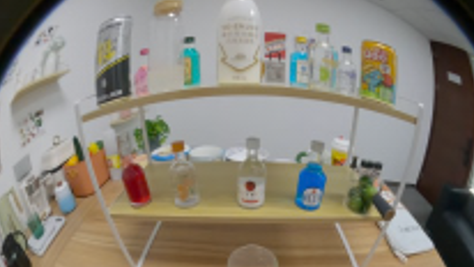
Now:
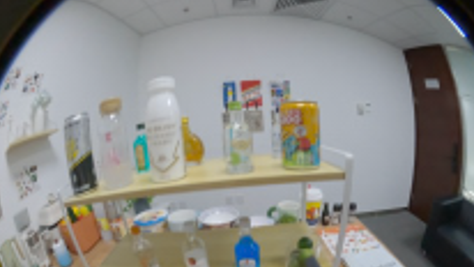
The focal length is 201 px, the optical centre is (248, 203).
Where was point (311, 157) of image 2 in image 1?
[391, 95]
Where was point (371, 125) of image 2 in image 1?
hidden
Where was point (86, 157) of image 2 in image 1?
[123, 60]
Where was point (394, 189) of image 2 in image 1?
[405, 164]
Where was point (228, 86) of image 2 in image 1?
hidden
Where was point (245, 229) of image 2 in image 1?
[317, 154]
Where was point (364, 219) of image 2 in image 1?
hidden
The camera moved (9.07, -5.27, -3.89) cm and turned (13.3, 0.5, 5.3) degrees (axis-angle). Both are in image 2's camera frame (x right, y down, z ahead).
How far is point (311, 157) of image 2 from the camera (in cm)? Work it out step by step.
In image 1: (391, 95)
Lens distortion: too large to triangulate
Depth ≈ 25.0 cm
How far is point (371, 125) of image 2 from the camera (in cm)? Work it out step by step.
In image 1: hidden, so can't triangulate
Depth ≈ 193.9 cm
